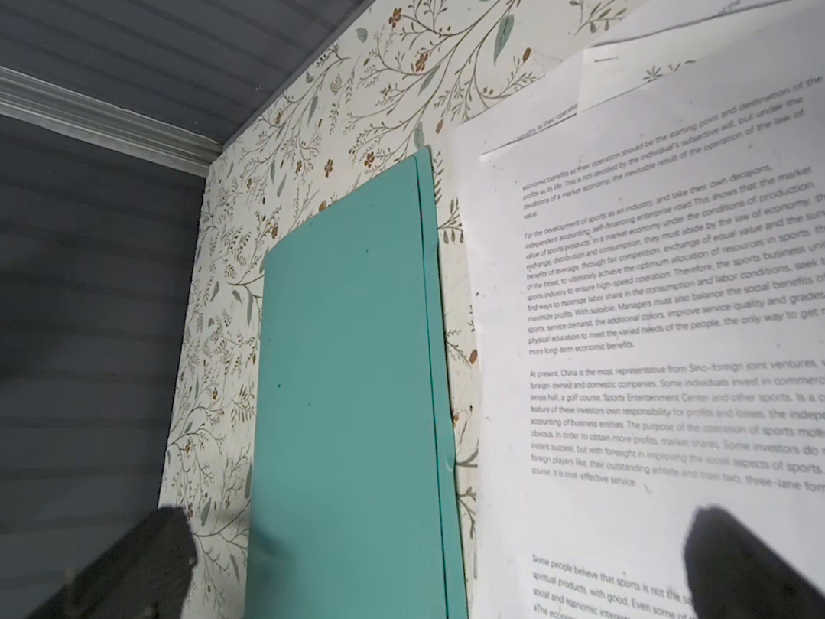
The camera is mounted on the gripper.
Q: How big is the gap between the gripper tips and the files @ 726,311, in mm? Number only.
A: 166
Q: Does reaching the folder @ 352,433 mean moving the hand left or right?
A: left
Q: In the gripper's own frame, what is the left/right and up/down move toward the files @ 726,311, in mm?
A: right: 119 and down: 30
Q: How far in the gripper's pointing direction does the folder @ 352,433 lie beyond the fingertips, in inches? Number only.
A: 8.8
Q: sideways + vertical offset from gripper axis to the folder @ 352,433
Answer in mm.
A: left: 62 and down: 204
